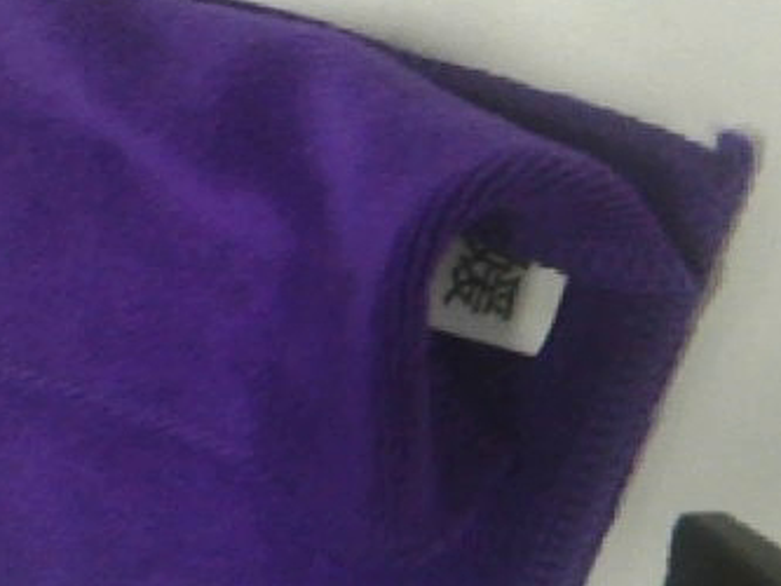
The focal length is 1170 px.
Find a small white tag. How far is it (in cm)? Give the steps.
Pixel: (500, 289)
Endpoints: (478, 341), (508, 257)
Size in pixels = √((508 − 478)² + (341 − 257)²) = 89 px
Actual size ≈ 1.3 cm
Distance = focal length × actual size ÷ size in pixels = 1170 × 1.3 ÷ 89 = 17.1 cm
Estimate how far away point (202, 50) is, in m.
0.170
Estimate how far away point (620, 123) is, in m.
0.161
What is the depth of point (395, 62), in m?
0.165
